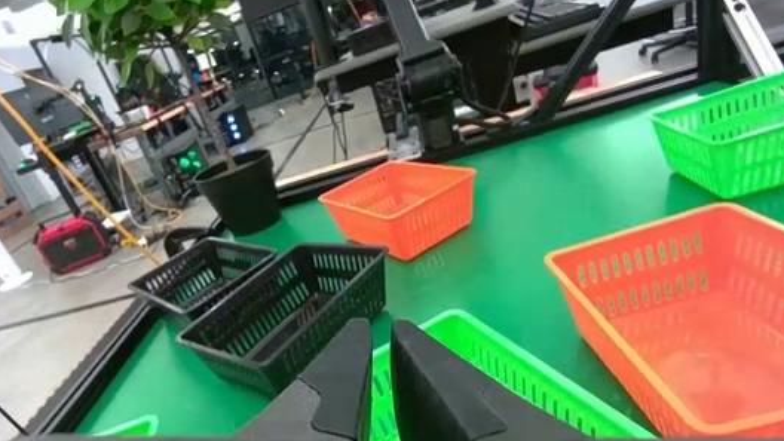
Operator: Moving the red-orange basket near (683, 287) the greatest distance sideways to touch a side border, which border, left or right, would it touch?
A) left
B) right
Robot: A
Operator: If the goal is to get the black basket near (265, 331) nearer the photo's vertical midline, should I tap its right or left side?
A) left
B) right
Robot: A
Operator: If you covered the left half of this photo with your hand, would most of the red-orange basket near (683, 287) still be visible?
A) no
B) yes
Robot: B
